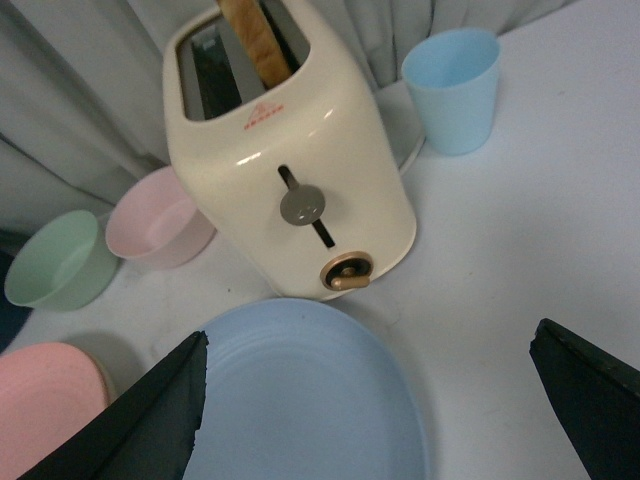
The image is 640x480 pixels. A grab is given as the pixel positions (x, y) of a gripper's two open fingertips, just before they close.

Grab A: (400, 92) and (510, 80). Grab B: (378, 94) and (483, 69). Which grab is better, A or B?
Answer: A

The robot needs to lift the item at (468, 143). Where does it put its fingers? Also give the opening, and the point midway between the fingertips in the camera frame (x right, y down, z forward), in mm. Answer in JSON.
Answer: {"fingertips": [[397, 98], [511, 74]], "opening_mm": 90, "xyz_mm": [109, -131, 328]}

